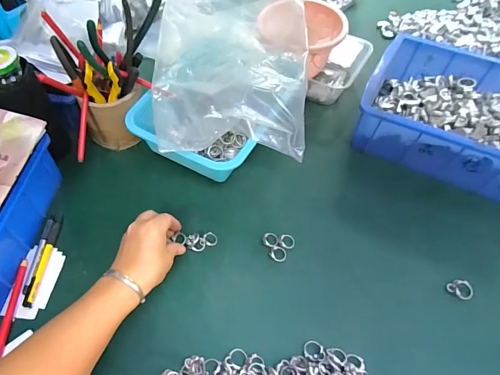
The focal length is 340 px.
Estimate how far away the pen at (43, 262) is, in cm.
46.1
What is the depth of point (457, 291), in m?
0.418
